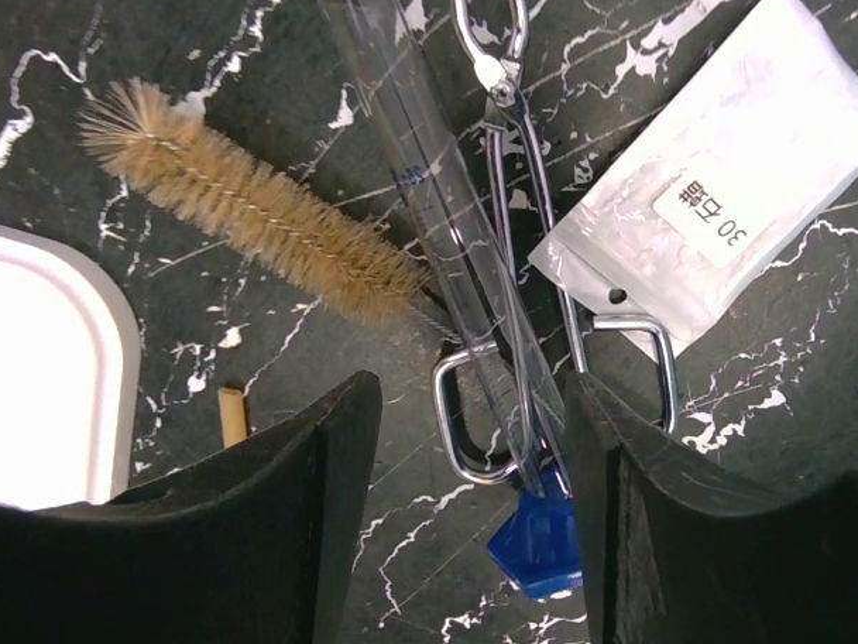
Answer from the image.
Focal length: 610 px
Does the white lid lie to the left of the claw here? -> Yes
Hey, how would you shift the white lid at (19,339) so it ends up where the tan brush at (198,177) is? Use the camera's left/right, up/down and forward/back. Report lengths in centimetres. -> 7.5 cm to the right, then 4.6 cm up, then 3.2 cm back
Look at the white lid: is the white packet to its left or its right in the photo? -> Right
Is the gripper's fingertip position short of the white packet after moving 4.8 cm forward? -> Yes
